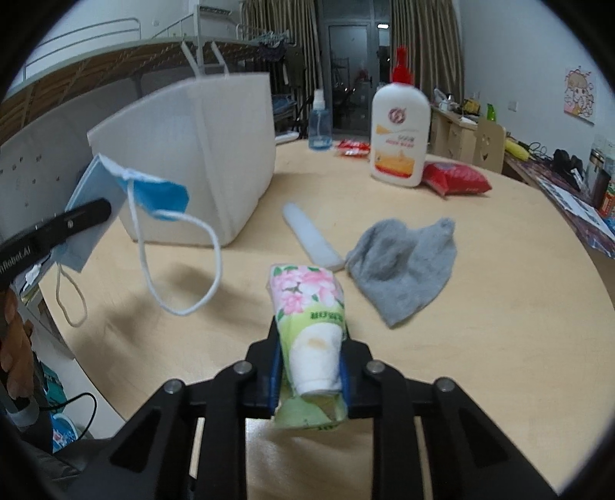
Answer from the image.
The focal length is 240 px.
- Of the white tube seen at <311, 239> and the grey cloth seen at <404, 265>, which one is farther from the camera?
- The white tube, I'd say.
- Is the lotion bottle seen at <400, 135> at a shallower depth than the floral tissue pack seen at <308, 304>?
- Nope
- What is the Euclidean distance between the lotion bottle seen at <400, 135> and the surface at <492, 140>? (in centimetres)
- I get 75.2 centimetres.
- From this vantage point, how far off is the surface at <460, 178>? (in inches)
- The camera is 10.8 inches from the surface at <460, 178>.
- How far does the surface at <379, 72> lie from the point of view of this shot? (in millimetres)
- About 2538 millimetres.
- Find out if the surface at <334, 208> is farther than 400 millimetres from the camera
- Nope
